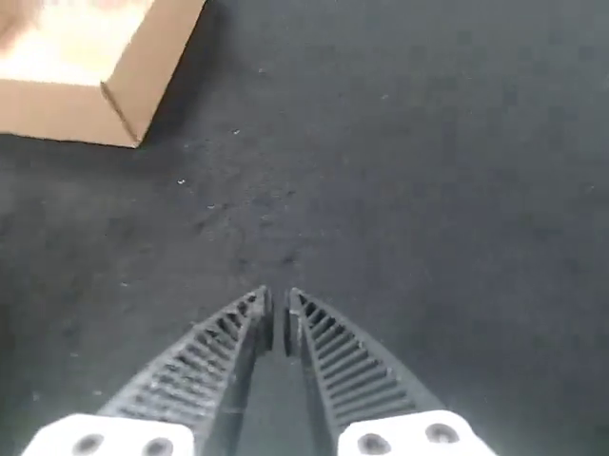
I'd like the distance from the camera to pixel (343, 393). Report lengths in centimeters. ~9.0 cm.
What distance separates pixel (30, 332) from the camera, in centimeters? ~21.2 cm.
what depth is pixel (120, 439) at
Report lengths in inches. ~2.8 in.
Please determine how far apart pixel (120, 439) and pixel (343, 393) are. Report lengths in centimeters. ~4.3 cm.
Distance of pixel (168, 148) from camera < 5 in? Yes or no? No.
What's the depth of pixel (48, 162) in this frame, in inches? ~10.0 in.
